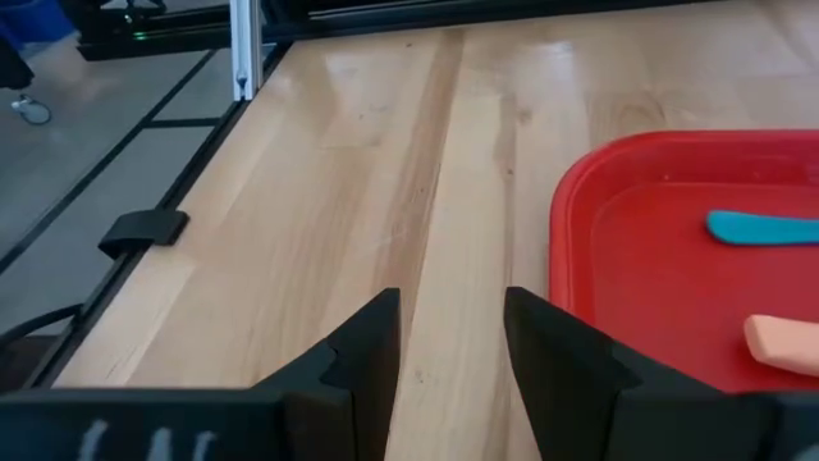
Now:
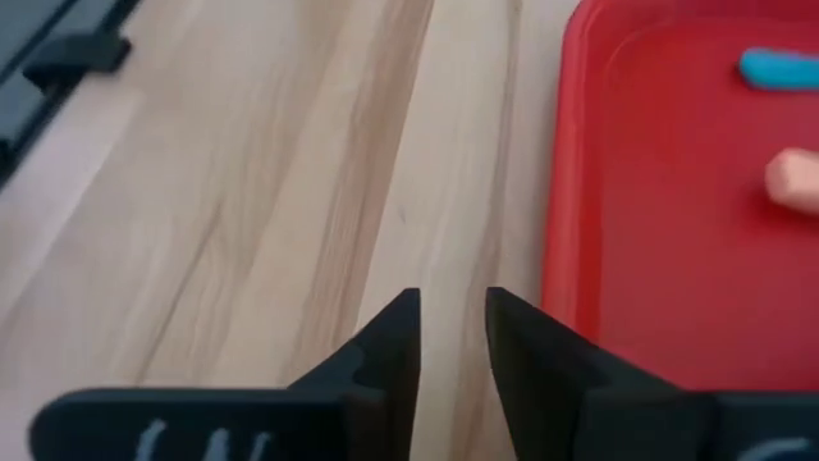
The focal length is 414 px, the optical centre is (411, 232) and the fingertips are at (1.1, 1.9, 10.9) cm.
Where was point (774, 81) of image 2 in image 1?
[738, 237]
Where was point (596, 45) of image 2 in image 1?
[581, 208]
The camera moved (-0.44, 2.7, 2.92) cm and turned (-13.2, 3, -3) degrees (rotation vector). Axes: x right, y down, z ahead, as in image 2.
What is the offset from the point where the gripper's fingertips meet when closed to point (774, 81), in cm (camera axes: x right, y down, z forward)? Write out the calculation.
Same point in image 1: (738, 237)
Lens distortion: small
With the camera's turn undone = (738, 237) rotated by (13.2, -3, 3) degrees = (712, 158)
Parallax in y = 158 - 81 = 77 px
Pixels from centre = 158 - 232 = -74 px
Depth = (focal length · move down - pixels from centre · move ahead) / parallax = (414 · 2.7 - (-74) · 2.92) / 77 = (1117.8 - (-216.08)) / 77 = 1333.88 / 77 = 17.3 cm
Right of the camera ≈ 15.3 cm
Down from the camera ≈ -6.4 cm
Offset = (right, down, depth) - fingertips = (15.3, -6.4, 17.3) - (1.1, 1.9, 10.9) = (14.2, -8.3, 6.4) cm
Between the fingers? no
